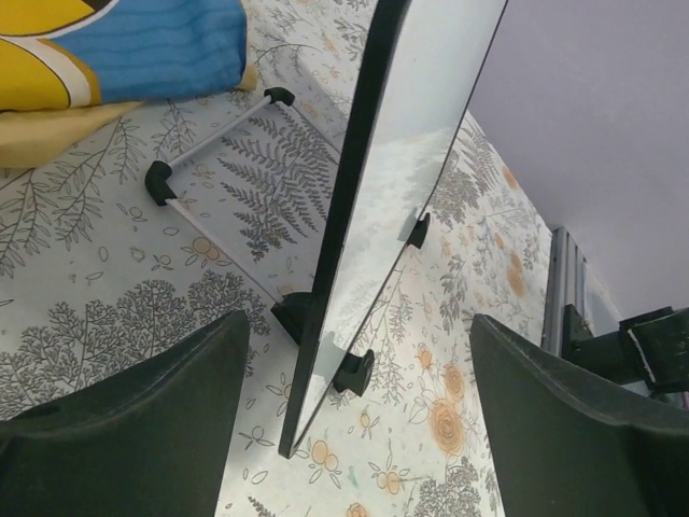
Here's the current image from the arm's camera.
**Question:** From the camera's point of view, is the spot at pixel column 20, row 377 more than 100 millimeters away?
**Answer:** yes

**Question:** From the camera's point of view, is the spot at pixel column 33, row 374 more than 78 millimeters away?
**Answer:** yes

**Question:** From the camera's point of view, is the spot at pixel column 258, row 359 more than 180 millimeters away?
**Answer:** yes

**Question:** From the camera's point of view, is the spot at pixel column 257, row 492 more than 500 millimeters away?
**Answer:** no

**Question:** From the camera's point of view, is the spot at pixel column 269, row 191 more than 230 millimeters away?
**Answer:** yes

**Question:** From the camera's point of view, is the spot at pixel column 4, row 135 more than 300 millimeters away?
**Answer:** no

